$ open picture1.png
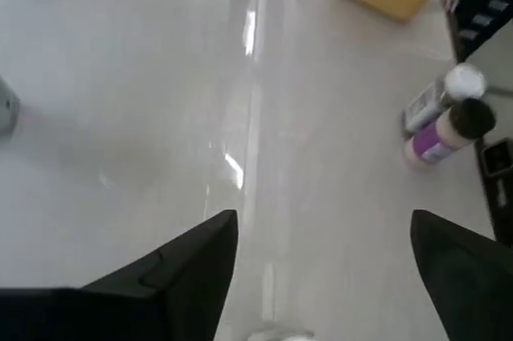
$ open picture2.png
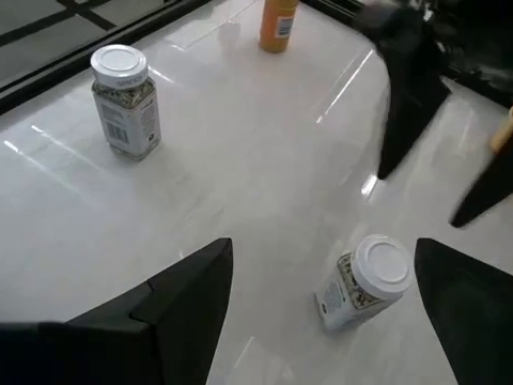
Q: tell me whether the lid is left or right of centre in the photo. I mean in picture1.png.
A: Right
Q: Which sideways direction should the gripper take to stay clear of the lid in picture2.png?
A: Right
